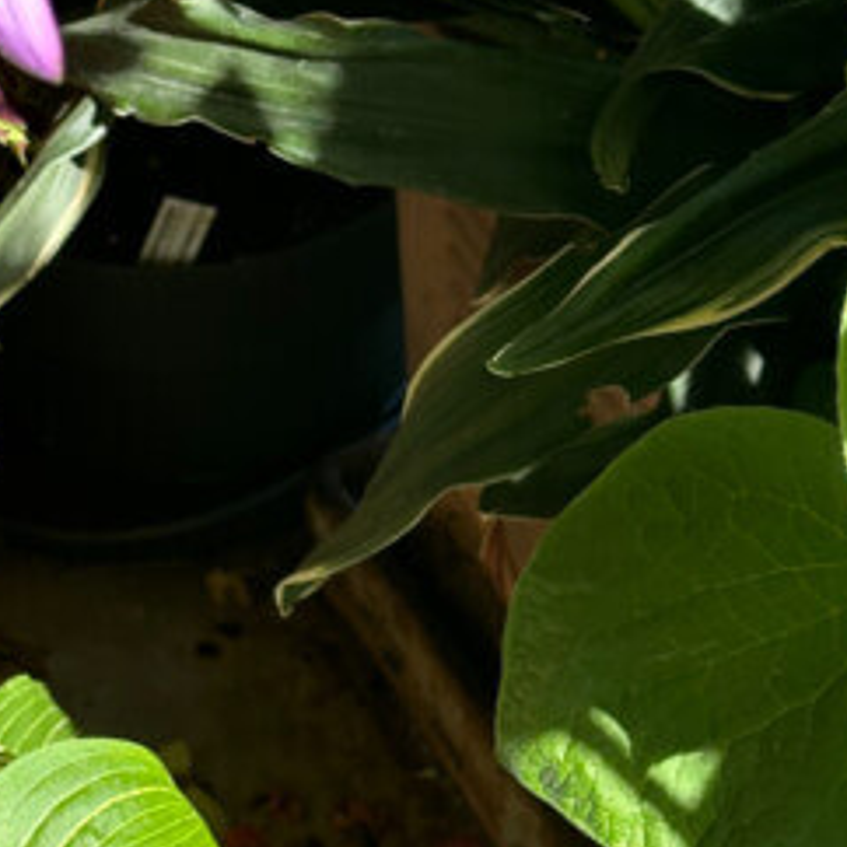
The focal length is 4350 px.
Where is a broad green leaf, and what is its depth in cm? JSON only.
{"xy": [362, 96], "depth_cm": 109.0}
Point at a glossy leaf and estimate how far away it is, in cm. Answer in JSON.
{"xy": [733, 666], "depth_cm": 99.9}
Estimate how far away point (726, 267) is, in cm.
103.3
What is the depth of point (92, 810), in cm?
99.7
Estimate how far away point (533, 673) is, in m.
1.01
